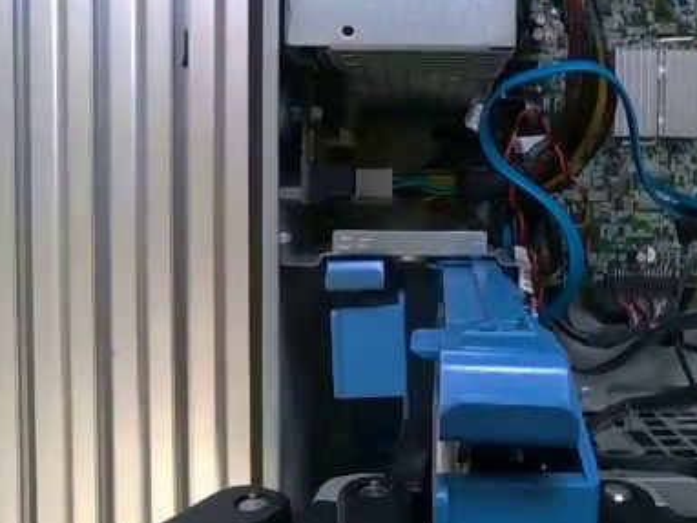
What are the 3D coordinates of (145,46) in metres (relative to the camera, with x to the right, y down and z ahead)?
(-0.098, -0.104, 0.354)

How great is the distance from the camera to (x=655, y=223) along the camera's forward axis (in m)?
0.332

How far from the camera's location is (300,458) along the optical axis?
0.247 m

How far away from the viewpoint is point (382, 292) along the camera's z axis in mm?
209

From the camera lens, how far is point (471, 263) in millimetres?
205

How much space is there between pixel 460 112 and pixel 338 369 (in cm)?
15.6

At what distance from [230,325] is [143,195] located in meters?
0.076

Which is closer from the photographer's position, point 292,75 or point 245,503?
point 245,503

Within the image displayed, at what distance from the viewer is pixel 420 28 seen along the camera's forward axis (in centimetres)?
19.1

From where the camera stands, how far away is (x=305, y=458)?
0.827 ft

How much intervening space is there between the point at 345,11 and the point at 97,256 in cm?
21.8

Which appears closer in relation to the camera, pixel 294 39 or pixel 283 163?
pixel 294 39

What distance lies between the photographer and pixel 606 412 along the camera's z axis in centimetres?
31.2

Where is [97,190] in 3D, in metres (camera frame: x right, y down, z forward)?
(-0.120, -0.035, 0.360)

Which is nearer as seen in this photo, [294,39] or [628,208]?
[294,39]

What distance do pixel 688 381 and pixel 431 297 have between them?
0.193m

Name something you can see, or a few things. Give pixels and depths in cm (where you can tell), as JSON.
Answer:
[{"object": "carrier", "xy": [511, 491], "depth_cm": 10.5}, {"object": "blue wire", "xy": [641, 152]}]

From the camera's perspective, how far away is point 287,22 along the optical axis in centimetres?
19.3
